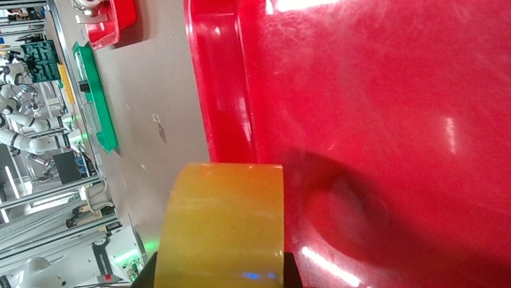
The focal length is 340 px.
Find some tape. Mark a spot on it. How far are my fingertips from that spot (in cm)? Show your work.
Where the fingertips would meet: at (225, 270), depth ≈ 16.4 cm
Tape: at (219, 259), depth ≈ 12.3 cm
Forward = object depth − fingertip depth = 12.3 − 16.4 = -4.1 cm
Right of the fingertips ≈ 0.1 cm
Down from the fingertips ≈ -1.9 cm
Total distance = √(forward² + right² + down²) = √((-4.1)² + 0.1² + (-1.9)²) = 4.5 cm
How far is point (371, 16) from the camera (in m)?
0.136
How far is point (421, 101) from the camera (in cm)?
12.8
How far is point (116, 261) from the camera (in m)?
1.160
